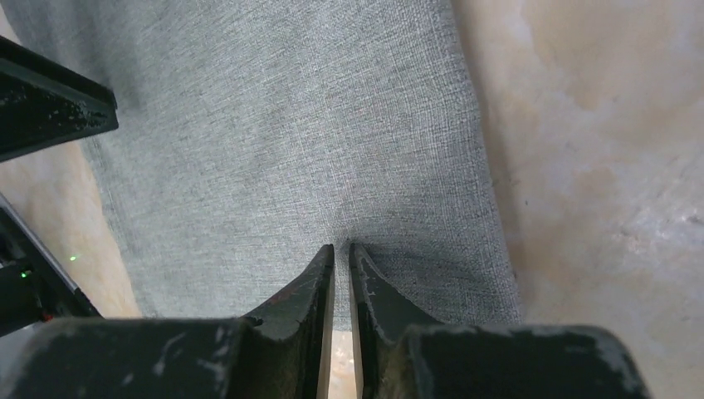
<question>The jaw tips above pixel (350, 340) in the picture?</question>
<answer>Yes.</answer>
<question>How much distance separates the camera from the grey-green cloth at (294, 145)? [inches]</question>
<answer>5.9 in.</answer>
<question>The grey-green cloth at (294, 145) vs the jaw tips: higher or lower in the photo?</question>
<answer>Higher.</answer>
